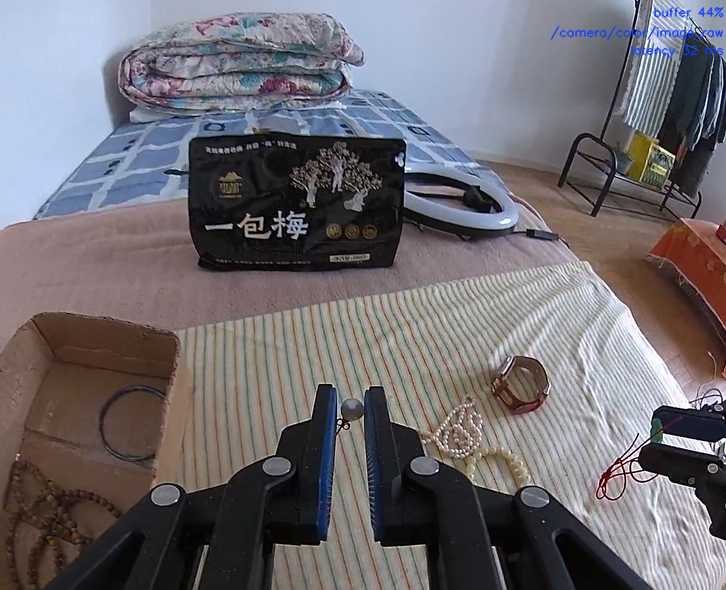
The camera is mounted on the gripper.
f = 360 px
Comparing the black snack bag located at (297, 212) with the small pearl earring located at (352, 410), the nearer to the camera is the small pearl earring.
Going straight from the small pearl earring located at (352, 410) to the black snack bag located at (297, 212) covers 297 mm.
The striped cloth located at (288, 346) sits 321 mm from the camera.
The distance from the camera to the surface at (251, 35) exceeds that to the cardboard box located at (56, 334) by 544 mm.
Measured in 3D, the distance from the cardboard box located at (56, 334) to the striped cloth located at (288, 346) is 223 mm.
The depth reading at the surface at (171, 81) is 792 mm.
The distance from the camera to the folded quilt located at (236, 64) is 843 mm.
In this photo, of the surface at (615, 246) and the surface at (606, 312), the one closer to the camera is the surface at (606, 312).
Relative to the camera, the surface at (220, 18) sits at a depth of 748 mm.
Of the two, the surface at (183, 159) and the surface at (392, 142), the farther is the surface at (183, 159).
